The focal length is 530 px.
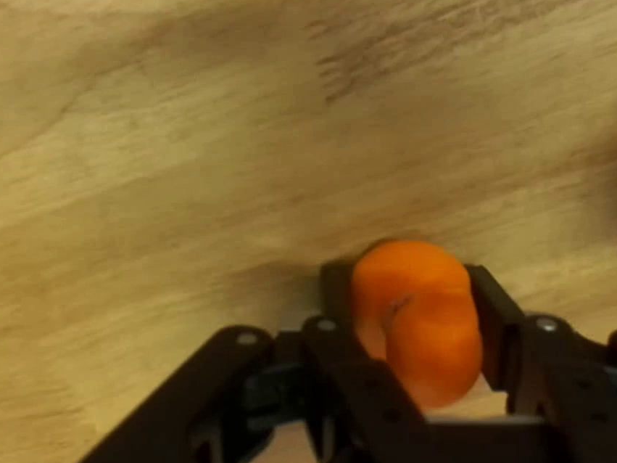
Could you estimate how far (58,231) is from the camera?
159 millimetres

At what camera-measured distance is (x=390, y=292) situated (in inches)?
5.80

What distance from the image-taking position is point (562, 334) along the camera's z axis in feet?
0.40

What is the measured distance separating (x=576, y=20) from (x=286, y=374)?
122 millimetres

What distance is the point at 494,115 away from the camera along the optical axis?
0.505 ft

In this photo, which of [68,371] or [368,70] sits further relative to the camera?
[68,371]

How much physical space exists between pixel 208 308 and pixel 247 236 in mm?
28

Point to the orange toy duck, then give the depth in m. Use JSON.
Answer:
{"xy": [428, 328], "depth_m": 0.135}

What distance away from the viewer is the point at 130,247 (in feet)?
0.53

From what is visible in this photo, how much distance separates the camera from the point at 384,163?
157 mm

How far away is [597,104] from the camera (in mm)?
154

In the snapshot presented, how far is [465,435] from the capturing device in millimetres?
92

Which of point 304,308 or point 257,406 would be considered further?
point 304,308

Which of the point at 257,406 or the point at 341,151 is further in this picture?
the point at 341,151

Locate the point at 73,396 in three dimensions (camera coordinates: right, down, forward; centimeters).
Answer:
(-7.9, 5.5, 17.7)

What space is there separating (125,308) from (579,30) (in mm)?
156

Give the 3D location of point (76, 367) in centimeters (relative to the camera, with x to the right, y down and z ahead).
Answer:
(-7.6, 4.5, 17.4)
